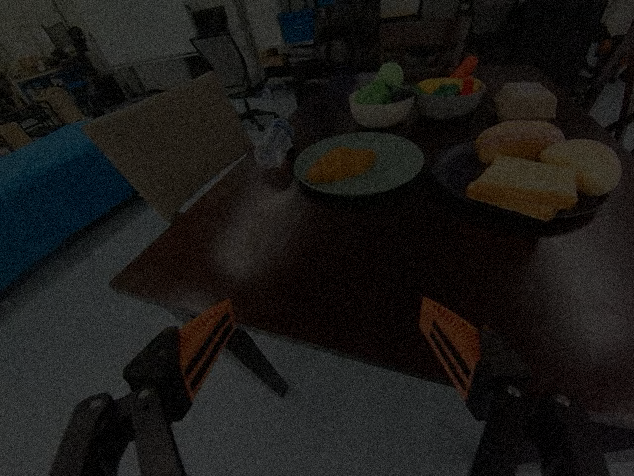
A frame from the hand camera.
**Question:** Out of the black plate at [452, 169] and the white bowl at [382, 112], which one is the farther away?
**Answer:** The white bowl is farther.

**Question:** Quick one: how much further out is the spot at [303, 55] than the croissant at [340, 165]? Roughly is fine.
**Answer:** Depth difference is 2418mm.

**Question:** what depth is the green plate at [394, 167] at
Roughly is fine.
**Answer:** It's about 465mm away.

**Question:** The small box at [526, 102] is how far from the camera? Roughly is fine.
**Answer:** I'd estimate 478mm.

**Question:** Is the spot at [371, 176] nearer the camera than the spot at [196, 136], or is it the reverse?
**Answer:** The spot at [371, 176] is nearer.

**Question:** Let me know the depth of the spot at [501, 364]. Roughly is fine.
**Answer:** Approximately 110mm.

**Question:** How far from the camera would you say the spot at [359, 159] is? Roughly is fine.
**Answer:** The depth is 450mm.

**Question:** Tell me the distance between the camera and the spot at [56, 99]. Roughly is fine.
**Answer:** Close to 3920mm.

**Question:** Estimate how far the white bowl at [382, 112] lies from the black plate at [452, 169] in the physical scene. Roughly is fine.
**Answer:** That's roughly 243mm.

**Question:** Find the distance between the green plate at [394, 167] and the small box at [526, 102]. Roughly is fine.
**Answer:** About 310mm, straight-line.

